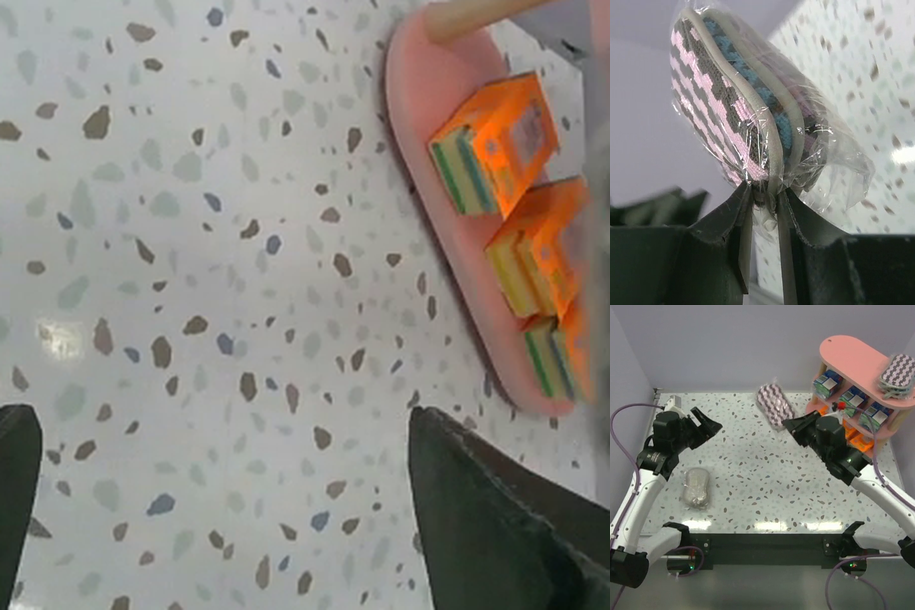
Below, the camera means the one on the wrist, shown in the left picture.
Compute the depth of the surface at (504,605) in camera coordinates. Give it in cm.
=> It's 9.6 cm away.
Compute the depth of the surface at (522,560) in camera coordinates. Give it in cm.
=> It's 8.9 cm away.
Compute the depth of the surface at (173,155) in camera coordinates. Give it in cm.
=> It's 48.3 cm away.
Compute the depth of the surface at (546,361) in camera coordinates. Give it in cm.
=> It's 69.8 cm away.
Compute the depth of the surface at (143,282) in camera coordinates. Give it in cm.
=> It's 46.0 cm away.
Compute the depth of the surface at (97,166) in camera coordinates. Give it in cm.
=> It's 44.3 cm away.
